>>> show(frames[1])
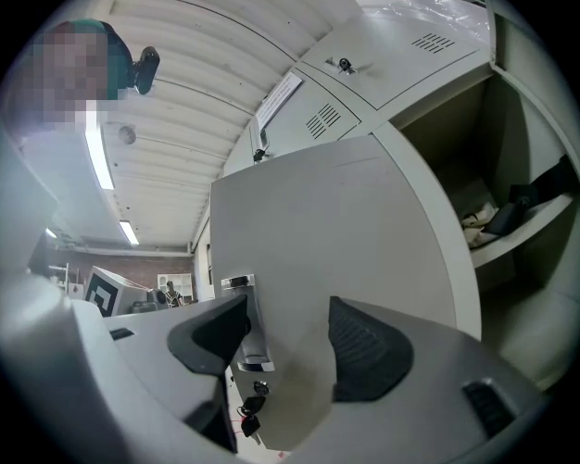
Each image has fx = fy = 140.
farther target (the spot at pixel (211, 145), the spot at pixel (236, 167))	the spot at pixel (211, 145)
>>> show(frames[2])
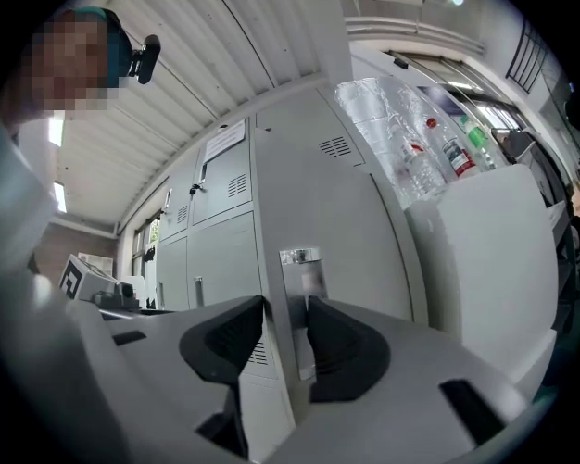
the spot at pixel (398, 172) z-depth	0.3 m
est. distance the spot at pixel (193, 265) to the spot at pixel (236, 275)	0.2 m
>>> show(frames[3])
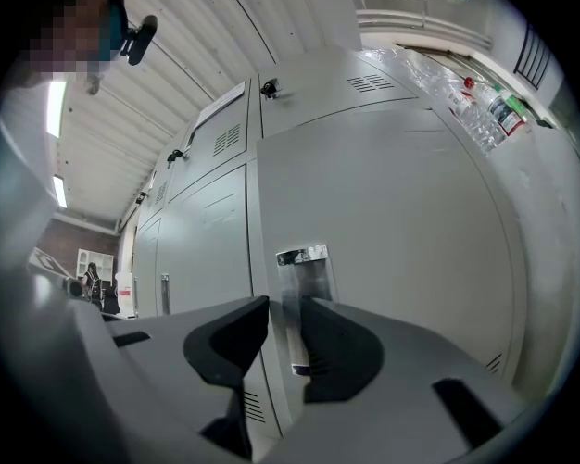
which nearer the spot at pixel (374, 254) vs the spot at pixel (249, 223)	the spot at pixel (374, 254)
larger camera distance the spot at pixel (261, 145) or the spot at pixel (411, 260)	the spot at pixel (261, 145)
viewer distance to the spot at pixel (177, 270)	0.2 m
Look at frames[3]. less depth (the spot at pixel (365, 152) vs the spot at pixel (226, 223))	the spot at pixel (365, 152)
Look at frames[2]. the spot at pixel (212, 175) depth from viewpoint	0.5 m
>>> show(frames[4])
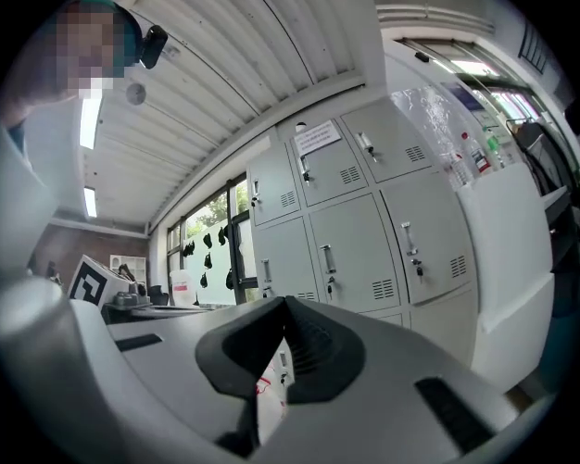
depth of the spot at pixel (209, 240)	2.1 m
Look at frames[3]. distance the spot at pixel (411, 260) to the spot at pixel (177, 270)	0.3 m
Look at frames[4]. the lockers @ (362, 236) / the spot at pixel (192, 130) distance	2.1 m
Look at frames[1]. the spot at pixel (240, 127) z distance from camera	1.4 m
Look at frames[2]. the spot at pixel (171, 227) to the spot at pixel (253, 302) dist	0.6 m
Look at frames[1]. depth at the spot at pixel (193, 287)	3.7 m
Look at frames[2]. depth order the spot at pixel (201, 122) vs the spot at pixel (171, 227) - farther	the spot at pixel (201, 122)
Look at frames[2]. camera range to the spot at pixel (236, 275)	0.3 m
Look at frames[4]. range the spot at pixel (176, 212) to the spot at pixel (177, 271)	1.7 m
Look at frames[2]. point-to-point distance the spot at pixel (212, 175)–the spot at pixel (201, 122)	1.5 m
